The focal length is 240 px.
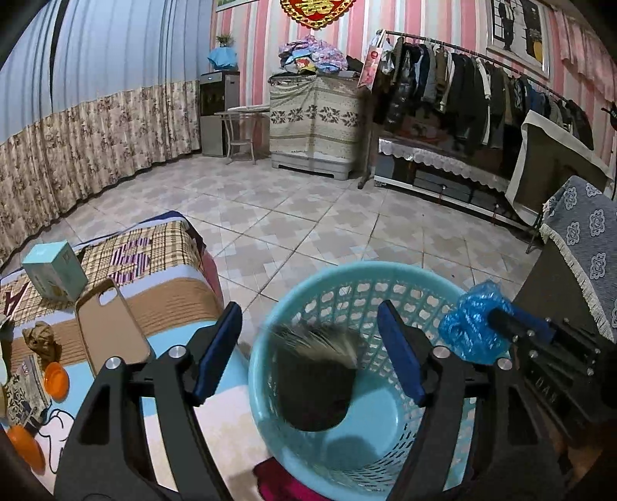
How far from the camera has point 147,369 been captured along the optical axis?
2.38 inches

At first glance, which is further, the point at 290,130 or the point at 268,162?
the point at 268,162

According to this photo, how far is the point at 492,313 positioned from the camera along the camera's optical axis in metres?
0.14

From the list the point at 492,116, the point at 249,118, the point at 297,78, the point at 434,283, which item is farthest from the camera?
the point at 249,118

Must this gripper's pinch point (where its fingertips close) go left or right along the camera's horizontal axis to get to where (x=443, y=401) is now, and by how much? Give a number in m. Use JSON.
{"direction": "right", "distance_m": 0.038}

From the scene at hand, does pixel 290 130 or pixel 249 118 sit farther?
pixel 249 118

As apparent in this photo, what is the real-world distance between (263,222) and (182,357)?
1286 millimetres

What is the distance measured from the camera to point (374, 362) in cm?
34.7

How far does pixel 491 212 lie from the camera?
1540 millimetres

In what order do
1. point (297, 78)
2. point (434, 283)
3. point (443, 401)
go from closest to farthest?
point (443, 401) < point (434, 283) < point (297, 78)

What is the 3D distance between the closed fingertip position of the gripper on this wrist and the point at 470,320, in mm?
134

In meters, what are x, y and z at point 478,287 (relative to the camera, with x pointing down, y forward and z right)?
(0.038, 0.169, 0.150)

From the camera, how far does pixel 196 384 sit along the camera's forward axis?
0.187ft

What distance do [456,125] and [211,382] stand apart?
1873 millimetres

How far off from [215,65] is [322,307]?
2872 mm

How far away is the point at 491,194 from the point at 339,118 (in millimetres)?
1397

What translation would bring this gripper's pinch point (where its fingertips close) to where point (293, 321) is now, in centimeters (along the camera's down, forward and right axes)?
(3.9, 8.9, -1.4)

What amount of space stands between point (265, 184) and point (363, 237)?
0.93m

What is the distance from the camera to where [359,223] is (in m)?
1.38

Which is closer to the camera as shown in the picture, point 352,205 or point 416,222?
point 416,222

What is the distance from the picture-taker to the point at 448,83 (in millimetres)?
1136

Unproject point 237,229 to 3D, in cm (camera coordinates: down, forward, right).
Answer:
(-8.7, 124.6, -38.2)

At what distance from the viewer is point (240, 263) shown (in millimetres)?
1025

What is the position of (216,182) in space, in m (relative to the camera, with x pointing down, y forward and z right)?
(-0.509, 1.801, -0.746)

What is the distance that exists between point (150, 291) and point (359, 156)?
2046 mm

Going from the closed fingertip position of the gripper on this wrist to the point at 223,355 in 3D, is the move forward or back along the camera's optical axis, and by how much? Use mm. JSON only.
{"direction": "back", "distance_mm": 52}

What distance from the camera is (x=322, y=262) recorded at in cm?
106.3
